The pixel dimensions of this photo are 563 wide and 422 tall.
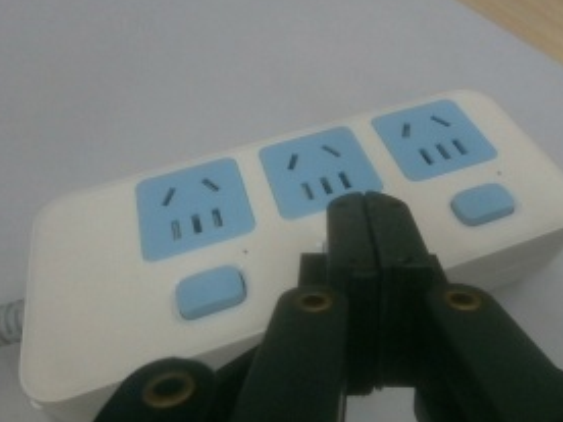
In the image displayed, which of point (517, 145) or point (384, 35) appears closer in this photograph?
point (517, 145)

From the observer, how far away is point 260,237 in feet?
0.43

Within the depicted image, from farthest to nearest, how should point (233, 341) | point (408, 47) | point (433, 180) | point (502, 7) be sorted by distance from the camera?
point (502, 7), point (408, 47), point (433, 180), point (233, 341)

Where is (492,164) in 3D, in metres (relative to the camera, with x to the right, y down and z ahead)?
(0.069, -0.015, 0.138)

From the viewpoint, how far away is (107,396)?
0.12 metres

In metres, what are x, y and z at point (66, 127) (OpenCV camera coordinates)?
(-0.096, -0.038, 0.207)

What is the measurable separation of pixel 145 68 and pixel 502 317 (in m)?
0.21

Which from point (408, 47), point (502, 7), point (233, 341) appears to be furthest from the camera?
point (502, 7)

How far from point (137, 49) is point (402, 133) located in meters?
0.15

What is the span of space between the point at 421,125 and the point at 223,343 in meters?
0.10

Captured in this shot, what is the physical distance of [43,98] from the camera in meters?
0.22

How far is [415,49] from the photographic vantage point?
8.60 inches

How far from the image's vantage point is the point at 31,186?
0.19 meters

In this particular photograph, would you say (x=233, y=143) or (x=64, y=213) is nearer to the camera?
(x=64, y=213)

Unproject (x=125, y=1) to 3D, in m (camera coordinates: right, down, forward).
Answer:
(-0.085, -0.116, 0.249)

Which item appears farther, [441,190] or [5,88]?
[5,88]

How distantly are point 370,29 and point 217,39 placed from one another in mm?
80

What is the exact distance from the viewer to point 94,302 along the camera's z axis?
127 millimetres

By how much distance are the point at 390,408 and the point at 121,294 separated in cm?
8.9

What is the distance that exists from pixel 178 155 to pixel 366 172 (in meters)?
0.09

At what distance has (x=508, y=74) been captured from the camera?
0.676 ft

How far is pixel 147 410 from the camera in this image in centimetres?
5.5

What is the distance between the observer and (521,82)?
7.99 inches
